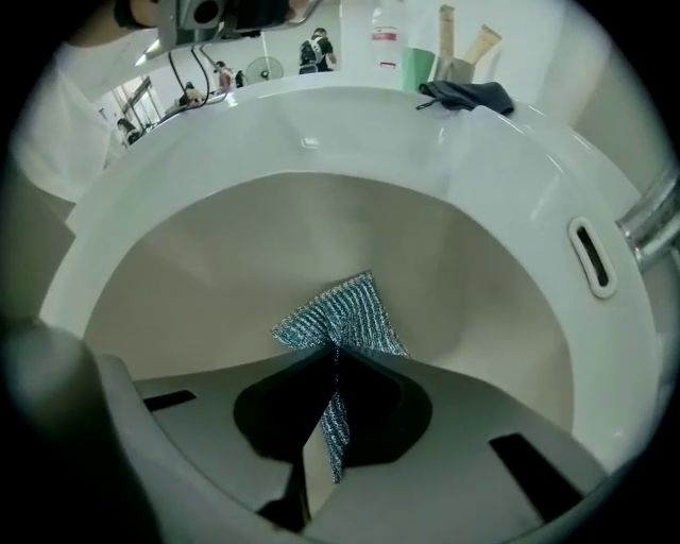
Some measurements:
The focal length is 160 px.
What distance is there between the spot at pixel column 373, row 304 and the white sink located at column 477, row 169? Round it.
20 cm
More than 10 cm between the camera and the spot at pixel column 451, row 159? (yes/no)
yes
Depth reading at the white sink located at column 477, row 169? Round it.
14 cm
